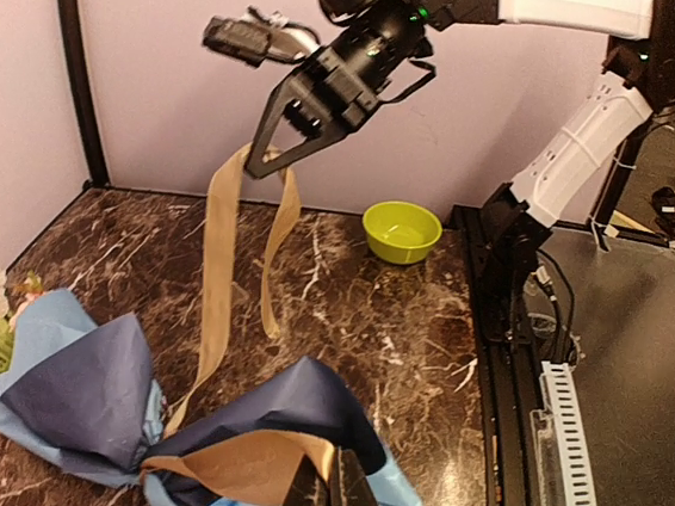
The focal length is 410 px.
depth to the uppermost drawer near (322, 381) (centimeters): Not in the image
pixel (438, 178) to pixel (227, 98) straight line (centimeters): 39.3
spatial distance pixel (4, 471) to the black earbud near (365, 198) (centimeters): Not visible
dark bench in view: Yes
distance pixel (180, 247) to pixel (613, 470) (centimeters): 64.6
